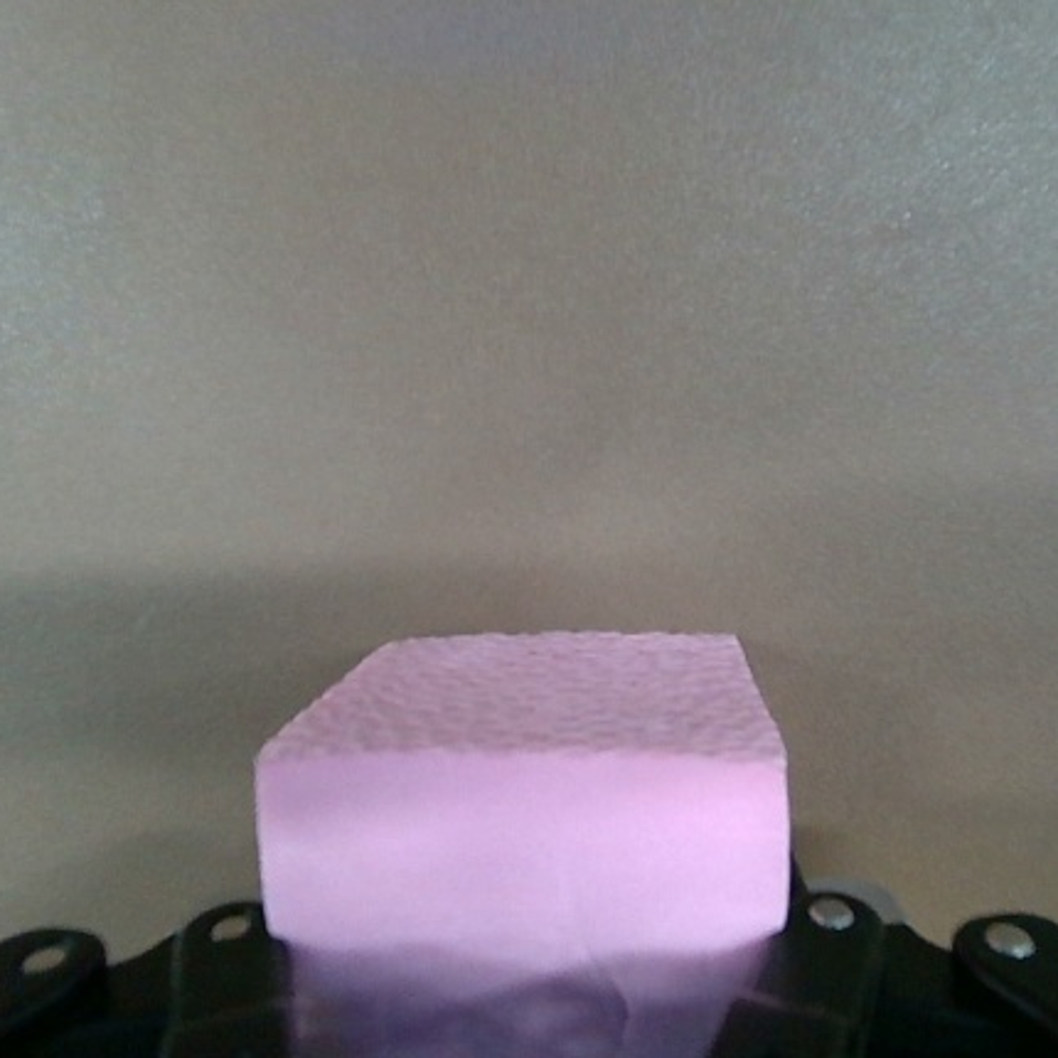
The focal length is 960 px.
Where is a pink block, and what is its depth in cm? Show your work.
Pixel: (498, 813)
Edges: (259, 836), (788, 836)
Span in the image = 788 - 259 = 529 px
Real span ≈ 5.8 cm
Depth = focal length · real span / span in the image = 960 · 5.8 / 529 = 10.5 cm
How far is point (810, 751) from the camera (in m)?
0.16
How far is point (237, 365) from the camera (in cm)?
16.3
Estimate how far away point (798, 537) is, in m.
0.16
